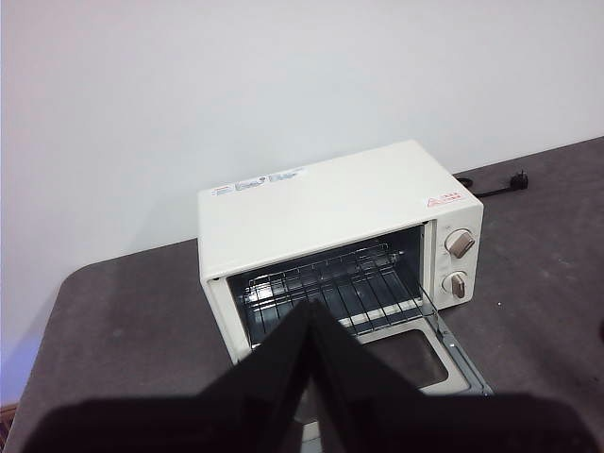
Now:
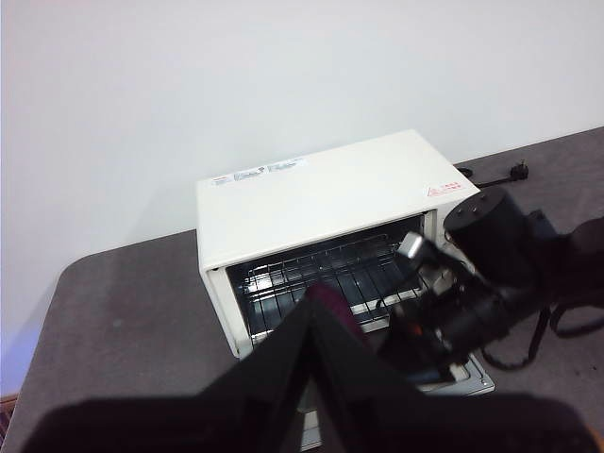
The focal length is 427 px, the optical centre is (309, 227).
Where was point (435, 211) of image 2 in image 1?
[435, 222]
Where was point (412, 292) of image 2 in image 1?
[413, 301]
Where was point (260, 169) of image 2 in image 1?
[262, 179]
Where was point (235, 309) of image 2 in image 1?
[235, 318]
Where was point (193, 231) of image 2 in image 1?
[194, 240]
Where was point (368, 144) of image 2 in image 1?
[368, 155]
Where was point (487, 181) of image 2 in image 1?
[487, 191]
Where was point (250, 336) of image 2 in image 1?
[251, 345]
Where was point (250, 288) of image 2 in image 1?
[251, 297]
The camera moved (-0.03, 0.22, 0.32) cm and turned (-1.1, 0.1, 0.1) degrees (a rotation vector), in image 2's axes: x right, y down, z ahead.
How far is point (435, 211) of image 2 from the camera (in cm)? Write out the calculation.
Same point in image 1: (435, 222)
Lens distortion: small
With the camera's turn undone = (435, 222) rotated by (1.1, -0.1, -0.1) degrees = (434, 214)
Parallax in y = 214 - 211 = 3 px, too small to triangulate
Depth ≈ 53.5 cm
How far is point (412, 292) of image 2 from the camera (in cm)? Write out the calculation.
Same point in image 1: (413, 301)
Lens distortion: small
With the camera's turn undone = (413, 301) rotated by (1.1, -0.1, -0.1) degrees = (412, 292)
Parallax in x = 412 - 412 = 0 px, too small to triangulate
Depth ≈ 63.3 cm
